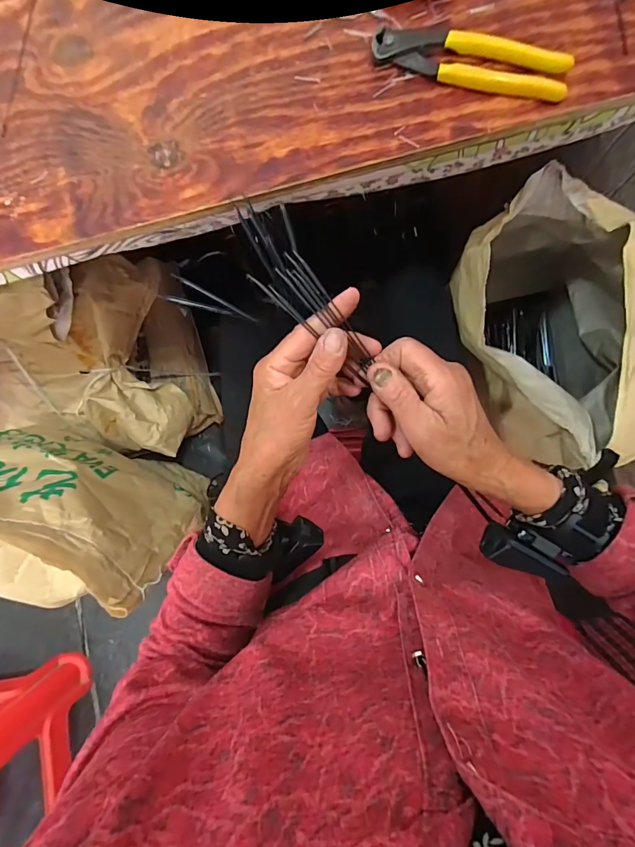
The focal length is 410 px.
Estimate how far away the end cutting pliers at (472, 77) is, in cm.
35.1
